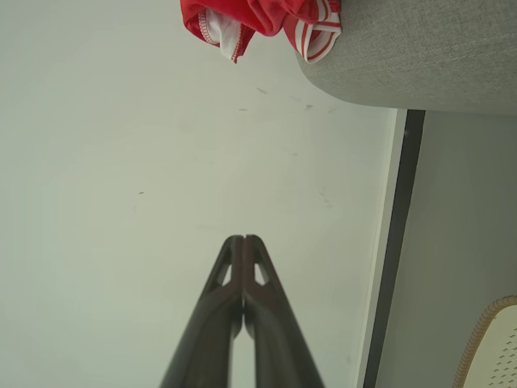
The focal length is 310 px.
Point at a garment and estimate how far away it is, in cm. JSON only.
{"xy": [231, 8], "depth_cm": 24.0}
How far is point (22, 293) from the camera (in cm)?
67.2
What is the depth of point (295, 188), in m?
0.67
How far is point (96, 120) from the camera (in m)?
0.56
